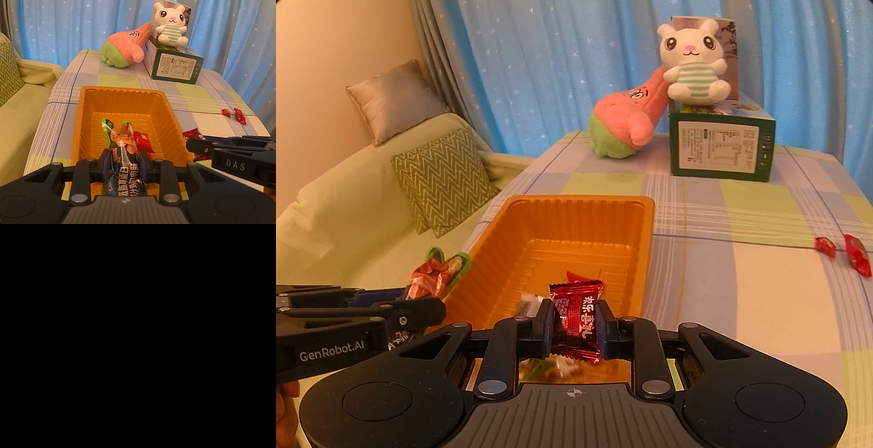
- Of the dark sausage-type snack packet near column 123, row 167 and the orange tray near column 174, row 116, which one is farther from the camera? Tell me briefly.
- My answer is the orange tray.
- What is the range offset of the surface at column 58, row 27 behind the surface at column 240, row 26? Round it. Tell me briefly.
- Estimated 19 cm.
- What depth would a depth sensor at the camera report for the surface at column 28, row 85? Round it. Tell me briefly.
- Close to 95 cm.
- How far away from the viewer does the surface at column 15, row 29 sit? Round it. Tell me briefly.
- It's about 84 cm away.
